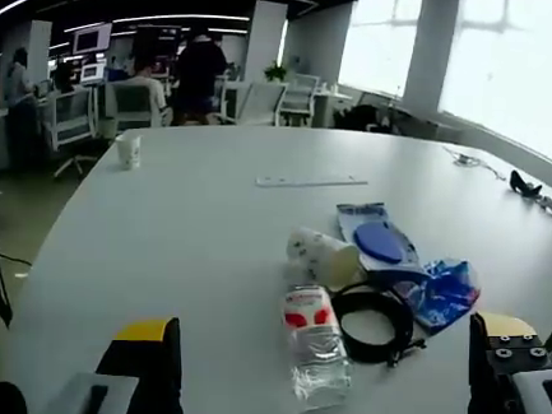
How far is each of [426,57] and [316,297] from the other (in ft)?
10.789

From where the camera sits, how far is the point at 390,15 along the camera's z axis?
2867mm

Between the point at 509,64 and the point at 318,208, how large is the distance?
2554mm

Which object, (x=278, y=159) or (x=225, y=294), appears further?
(x=278, y=159)

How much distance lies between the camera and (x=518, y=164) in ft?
5.175

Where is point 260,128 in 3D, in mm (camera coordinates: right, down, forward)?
(-69, -331, 1105)

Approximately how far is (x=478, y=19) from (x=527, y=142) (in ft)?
4.560

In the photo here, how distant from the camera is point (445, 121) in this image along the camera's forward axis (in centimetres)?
228.0

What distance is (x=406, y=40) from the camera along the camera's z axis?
2.714 meters

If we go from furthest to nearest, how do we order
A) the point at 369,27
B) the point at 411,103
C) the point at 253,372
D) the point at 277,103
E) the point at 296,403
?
the point at 369,27 > the point at 411,103 > the point at 277,103 > the point at 253,372 > the point at 296,403

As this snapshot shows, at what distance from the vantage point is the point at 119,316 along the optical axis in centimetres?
26.6

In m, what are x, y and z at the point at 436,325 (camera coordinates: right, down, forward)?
(0.197, 0.152, 0.272)

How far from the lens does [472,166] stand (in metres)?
1.040

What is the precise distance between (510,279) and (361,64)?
4102 mm

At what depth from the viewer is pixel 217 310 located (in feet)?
0.984

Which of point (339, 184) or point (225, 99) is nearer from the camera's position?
point (339, 184)

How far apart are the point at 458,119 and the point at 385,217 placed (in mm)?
2427

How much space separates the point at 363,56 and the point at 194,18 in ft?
11.614

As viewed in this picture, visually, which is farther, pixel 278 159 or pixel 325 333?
pixel 278 159

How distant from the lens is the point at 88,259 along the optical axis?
1.106 feet

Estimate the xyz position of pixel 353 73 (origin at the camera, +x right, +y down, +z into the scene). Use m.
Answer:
(1.178, -2.139, 3.786)

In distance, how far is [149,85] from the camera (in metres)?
2.092

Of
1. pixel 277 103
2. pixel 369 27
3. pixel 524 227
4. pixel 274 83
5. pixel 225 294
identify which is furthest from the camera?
pixel 369 27
